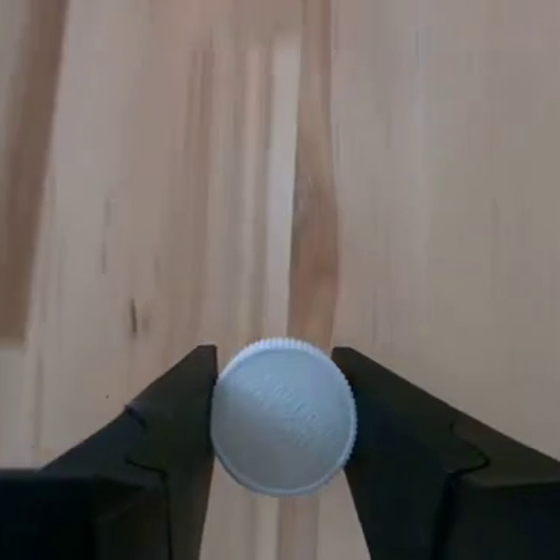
The round white cap @ column 280, row 419 is located 2.2 centimeters from the end effector's fingertips.
